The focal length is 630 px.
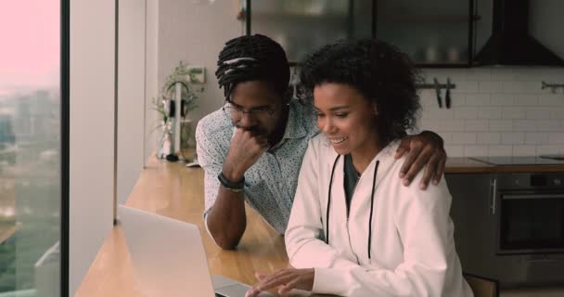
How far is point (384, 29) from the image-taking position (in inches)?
167

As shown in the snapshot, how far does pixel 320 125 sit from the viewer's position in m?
1.33

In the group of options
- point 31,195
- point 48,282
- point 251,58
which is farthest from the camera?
point 48,282

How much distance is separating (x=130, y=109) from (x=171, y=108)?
586mm

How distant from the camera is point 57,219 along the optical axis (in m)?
2.37

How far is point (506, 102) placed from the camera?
183 inches

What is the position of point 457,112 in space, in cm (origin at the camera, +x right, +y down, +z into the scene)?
(129, -26, 462)

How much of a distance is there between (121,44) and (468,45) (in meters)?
2.41

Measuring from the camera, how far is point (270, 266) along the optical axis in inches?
61.3

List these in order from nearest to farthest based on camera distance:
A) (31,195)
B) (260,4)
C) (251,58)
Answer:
(251,58) < (31,195) < (260,4)

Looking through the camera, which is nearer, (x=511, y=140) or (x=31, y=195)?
(x=31, y=195)

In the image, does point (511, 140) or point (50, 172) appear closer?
point (50, 172)

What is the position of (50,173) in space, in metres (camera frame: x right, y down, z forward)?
(-0.82, 0.09, 2.23)

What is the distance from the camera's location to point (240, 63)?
60.6 inches

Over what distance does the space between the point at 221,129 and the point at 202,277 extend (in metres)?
0.74

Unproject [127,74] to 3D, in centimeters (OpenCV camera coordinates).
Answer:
(-110, -52, 448)

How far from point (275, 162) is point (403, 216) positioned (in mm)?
578

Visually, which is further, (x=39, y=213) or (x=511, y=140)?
(x=511, y=140)

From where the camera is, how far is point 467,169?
3.92 m

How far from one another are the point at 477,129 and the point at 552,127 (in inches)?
23.1

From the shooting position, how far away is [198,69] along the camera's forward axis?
4320mm

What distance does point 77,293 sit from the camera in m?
1.31

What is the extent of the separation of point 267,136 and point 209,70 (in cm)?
280
